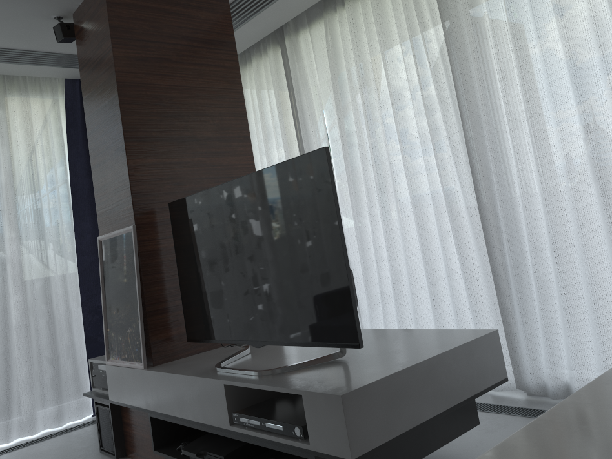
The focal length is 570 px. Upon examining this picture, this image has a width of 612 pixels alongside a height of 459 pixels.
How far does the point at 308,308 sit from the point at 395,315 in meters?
1.67

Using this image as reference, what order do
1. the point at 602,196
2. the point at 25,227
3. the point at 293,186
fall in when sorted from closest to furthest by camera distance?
1. the point at 293,186
2. the point at 602,196
3. the point at 25,227

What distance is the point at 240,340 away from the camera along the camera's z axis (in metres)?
2.54

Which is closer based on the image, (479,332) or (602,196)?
(479,332)

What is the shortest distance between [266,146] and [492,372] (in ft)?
8.84

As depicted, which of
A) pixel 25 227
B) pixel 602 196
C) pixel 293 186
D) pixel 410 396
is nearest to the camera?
pixel 410 396

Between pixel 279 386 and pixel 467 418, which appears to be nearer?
pixel 279 386

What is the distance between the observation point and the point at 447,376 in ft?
6.83

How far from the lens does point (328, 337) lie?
6.86 feet

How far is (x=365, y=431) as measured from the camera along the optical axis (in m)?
1.80

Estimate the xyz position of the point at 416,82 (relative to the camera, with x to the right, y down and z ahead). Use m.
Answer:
(0.66, -0.88, 3.33)

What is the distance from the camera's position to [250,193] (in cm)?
237

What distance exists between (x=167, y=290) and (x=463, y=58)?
78.6 inches

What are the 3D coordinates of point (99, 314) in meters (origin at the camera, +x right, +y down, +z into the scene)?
(-1.56, 0.63, 4.40)

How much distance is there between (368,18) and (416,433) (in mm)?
2503

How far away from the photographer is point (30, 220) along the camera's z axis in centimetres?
420

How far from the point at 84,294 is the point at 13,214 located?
769 millimetres

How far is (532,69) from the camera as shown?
2738 millimetres

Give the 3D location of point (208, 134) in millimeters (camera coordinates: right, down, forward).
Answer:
(-561, -544, 3243)

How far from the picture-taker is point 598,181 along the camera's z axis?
2.53m

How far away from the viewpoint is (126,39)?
2994 millimetres

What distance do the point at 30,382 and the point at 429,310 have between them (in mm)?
2752

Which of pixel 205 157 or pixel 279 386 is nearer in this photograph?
pixel 279 386
